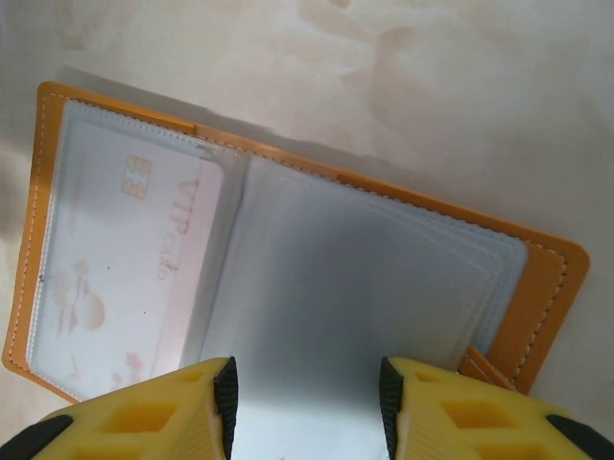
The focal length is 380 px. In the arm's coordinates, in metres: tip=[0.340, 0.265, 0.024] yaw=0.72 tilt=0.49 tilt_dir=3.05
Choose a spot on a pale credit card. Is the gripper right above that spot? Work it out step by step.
Pale credit card: pixel (116, 278)
Spot straight below the gripper: (320, 361)
Error right in the picture: about -0.064 m
Error up in the picture: about 0.020 m
Picture right, in the arm's axes = (cos(yaw), sin(yaw)) = (cos(0.72), sin(0.72)) = (0.752, 0.659)
Picture up, in the arm's axes = (-sin(yaw), cos(yaw)) = (-0.659, 0.752)
Move = error right * picture right + error up * picture up = -0.064 * (0.752, 0.659) + 0.020 * (-0.659, 0.752) = (-0.061, -0.027) m
Target = tip + move = (0.340, 0.265) + (-0.061, -0.027) = (0.279, 0.238) m
Length of the move = sqrt((-0.061)^2 + (-0.027)^2) = 0.067 m
Lined up (within 0.02 m)? 0.067 >= 0.02, so no
